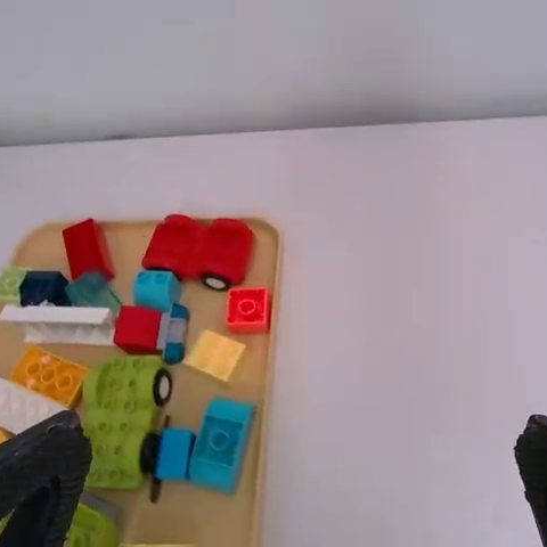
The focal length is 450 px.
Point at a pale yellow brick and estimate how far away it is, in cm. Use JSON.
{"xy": [215, 357], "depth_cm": 34.3}
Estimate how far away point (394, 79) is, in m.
0.447
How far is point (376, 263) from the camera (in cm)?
39.0
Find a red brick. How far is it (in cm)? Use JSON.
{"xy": [250, 309], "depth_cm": 36.5}
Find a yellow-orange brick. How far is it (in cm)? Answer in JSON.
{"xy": [48, 374], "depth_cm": 35.8}
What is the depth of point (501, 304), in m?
0.356
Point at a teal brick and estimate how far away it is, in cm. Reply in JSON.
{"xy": [222, 442], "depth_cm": 31.0}
